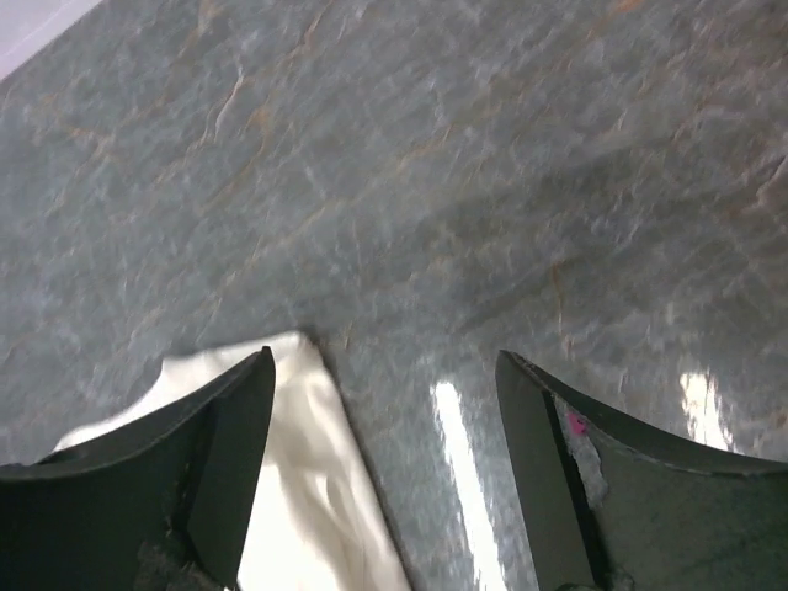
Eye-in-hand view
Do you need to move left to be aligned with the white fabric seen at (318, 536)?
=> Yes
